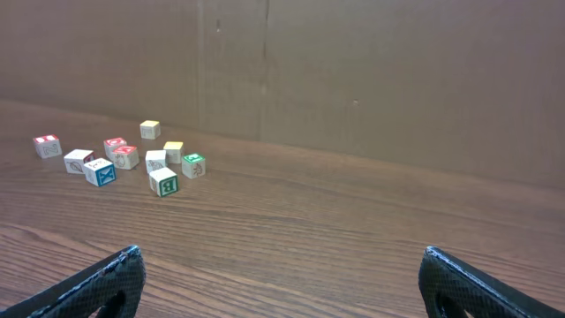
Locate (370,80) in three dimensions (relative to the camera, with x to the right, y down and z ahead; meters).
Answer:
(0.175, -0.149, 0.551)

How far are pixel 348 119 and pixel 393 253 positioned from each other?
1.002ft

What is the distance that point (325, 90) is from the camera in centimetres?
57.7

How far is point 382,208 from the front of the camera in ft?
1.467

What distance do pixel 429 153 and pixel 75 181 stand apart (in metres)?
0.640

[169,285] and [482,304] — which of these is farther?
[169,285]

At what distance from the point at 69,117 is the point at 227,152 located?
41.8 cm

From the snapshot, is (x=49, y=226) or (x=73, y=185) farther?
(x=73, y=185)

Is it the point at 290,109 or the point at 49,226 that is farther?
the point at 290,109

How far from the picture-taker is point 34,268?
296mm

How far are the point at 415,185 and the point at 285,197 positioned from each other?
25.0 centimetres

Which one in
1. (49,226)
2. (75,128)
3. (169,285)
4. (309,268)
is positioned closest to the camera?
(169,285)

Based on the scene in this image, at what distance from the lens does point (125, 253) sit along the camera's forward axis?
0.281 feet

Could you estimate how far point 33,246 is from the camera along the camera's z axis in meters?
0.323

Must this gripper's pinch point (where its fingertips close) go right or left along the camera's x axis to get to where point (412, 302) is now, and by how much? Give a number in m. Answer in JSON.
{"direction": "right", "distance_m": 0.139}

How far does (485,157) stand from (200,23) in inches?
24.75

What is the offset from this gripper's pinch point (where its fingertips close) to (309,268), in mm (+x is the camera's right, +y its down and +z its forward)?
(34, 92, 234)

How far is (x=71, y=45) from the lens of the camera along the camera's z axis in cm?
67.1

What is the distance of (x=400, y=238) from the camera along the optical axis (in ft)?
1.265

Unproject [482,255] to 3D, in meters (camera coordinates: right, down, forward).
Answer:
(0.264, 0.127, 0.369)

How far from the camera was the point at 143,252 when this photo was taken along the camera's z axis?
1.077 ft

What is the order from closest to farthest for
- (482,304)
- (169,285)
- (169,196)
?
(482,304)
(169,285)
(169,196)

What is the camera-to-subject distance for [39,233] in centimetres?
34.0

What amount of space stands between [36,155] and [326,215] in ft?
1.692

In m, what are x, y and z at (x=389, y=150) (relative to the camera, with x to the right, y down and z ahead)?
(0.229, -0.015, 0.596)

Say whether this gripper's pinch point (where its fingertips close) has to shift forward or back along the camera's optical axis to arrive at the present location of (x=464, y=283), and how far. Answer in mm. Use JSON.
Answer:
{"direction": "back", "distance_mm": 22}

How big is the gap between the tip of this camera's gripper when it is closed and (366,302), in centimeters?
24.6
